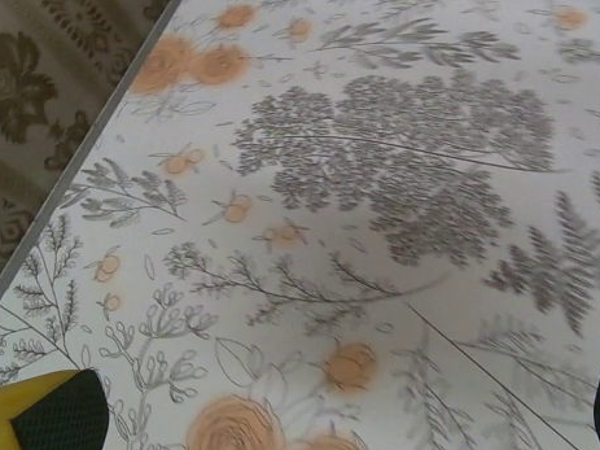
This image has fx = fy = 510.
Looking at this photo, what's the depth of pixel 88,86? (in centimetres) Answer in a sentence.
Its depth is about 36.0 cm.

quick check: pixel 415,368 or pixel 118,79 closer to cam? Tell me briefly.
Pixel 415,368, it seems.

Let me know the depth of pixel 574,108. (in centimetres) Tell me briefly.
Approximately 22.4 cm.

